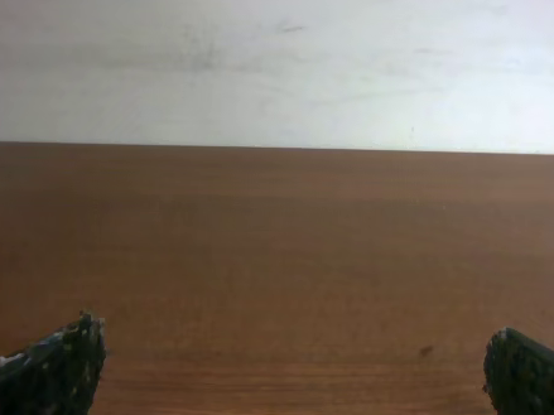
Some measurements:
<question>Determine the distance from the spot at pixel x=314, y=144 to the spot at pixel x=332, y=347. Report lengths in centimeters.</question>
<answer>37.9</answer>
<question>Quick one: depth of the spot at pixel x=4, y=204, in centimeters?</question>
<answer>50.2</answer>
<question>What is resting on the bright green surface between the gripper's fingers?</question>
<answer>Nothing; the surface is brown.</answer>
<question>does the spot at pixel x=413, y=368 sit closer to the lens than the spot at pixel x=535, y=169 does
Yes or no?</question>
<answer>yes</answer>
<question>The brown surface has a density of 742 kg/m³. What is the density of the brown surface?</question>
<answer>The brown surface has a density of 742 kg/m³.</answer>
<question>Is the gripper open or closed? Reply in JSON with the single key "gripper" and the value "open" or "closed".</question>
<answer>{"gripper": "open"}</answer>
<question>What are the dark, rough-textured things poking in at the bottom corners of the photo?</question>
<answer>The gripper's fingertips.</answer>
